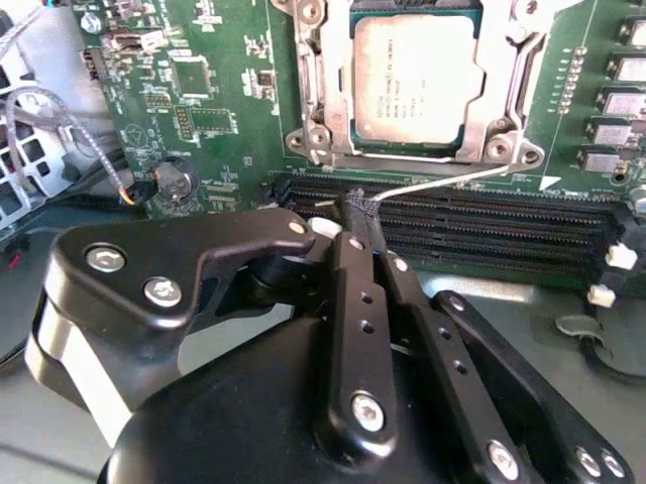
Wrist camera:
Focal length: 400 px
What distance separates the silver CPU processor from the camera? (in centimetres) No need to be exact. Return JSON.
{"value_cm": 14}
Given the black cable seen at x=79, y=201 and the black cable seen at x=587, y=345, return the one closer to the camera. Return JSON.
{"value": "black cable seen at x=587, y=345"}
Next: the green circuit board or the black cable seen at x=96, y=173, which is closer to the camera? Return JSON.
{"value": "green circuit board"}
